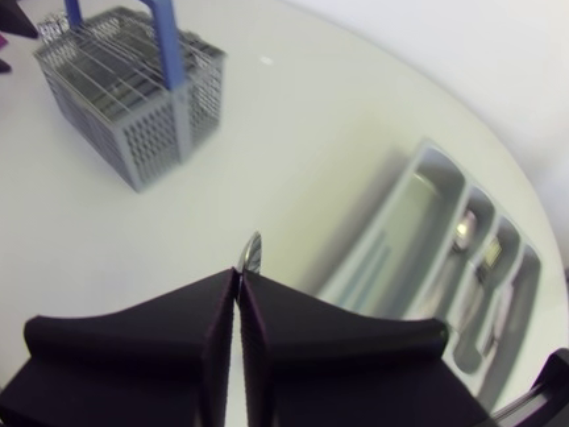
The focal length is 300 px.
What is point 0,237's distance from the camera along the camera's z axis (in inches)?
9.62

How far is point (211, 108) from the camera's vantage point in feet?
1.085

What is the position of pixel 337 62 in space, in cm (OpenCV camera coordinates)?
(10.9, -28.2, 51.2)

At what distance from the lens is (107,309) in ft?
0.828

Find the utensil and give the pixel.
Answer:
(250, 251)

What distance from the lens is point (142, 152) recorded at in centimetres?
26.9

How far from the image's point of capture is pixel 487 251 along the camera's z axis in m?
0.363

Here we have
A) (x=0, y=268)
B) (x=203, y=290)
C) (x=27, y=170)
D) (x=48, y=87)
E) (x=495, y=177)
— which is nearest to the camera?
(x=203, y=290)

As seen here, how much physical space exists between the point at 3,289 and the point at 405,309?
444mm

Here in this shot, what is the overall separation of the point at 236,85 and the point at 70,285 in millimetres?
362

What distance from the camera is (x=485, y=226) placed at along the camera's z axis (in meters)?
0.352

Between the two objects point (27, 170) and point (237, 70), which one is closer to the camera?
point (27, 170)

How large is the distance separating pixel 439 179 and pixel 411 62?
35.5cm

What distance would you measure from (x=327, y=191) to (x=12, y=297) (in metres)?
0.402

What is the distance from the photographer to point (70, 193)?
0.966ft

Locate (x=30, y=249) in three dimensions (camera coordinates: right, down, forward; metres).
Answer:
(-0.288, 0.048, 0.253)

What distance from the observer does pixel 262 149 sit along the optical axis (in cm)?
37.8

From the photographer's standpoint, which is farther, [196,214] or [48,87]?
[48,87]
